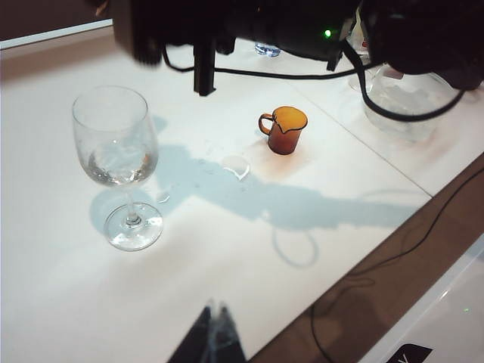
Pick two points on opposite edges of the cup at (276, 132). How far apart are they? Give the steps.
Actual size: about 7.5 cm
Edges: (270, 147), (289, 106)
Apparent size = sqrt((289 - 270)^2 + (147 - 106)^2) = 45 px
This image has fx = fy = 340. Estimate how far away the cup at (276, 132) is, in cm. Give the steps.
Distance = focal length * actual size / apparent size = 340 * 7.5 / 45 = 56.7 cm
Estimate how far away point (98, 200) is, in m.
0.48
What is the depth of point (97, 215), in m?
0.47
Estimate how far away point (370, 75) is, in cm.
78.3
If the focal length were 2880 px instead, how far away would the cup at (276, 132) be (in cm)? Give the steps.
Distance = focal length * actual size / apparent size = 2880 * 7.5 / 45 = 480.0 cm
